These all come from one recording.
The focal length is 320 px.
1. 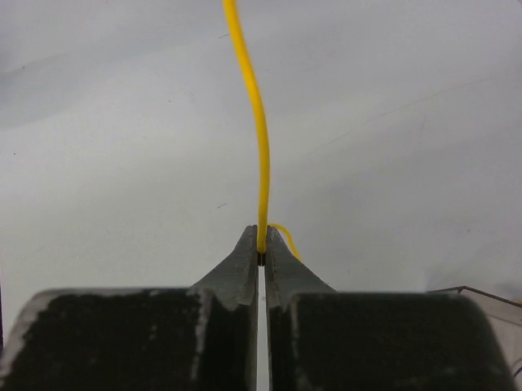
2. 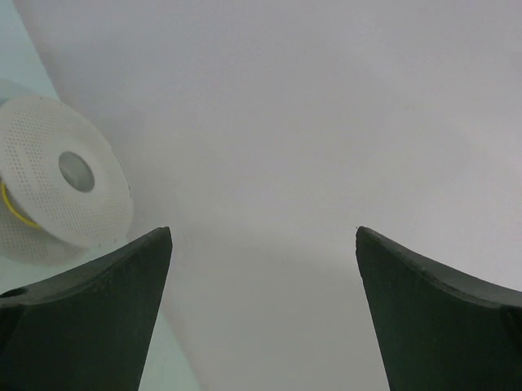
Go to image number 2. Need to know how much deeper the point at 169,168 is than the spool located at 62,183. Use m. About 0.164m.
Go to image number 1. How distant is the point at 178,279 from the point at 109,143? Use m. That's roughly 0.182m.
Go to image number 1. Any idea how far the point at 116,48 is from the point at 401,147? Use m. About 0.383m.
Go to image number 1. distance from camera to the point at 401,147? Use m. Maybe 0.357m.
